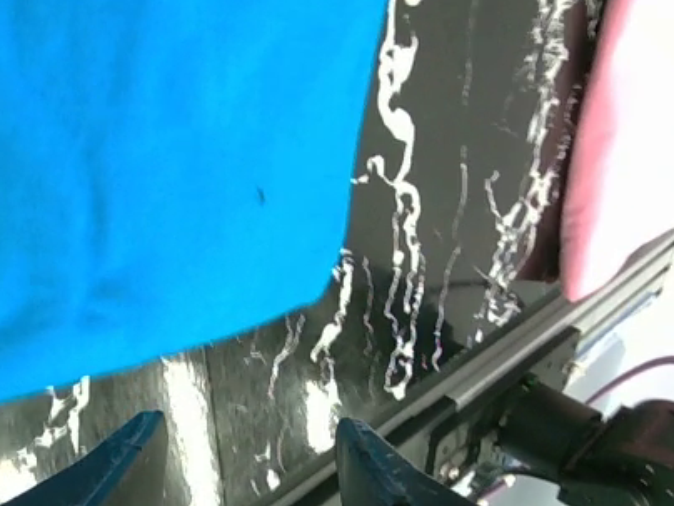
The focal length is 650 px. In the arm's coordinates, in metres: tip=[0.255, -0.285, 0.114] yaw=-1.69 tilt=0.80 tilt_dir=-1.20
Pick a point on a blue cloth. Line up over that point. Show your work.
Blue cloth: pixel (25, 164)
Where the gripper would land: (83, 312)
Offset right in the picture ~ -0.011 m
Offset up in the picture ~ 0.046 m
Picture right, in the arm's axes = (cos(yaw), sin(yaw)) = (cos(-1.69), sin(-1.69)) = (-0.119, -0.993)
Picture up, in the arm's axes = (-sin(yaw), cos(yaw)) = (0.993, -0.119)
Move = offset right * picture right + offset up * picture up = -0.011 * (-0.119, -0.993) + 0.046 * (0.993, -0.119) = (0.047, 0.005) m
Target = tip + move = (0.255, -0.285) + (0.047, 0.005) = (0.302, -0.280) m
Length of the move = sqrt(0.047**2 + 0.005**2) = 0.047 m
Already lined up (within 0.02 m)? 0.047 >= 0.02, so no
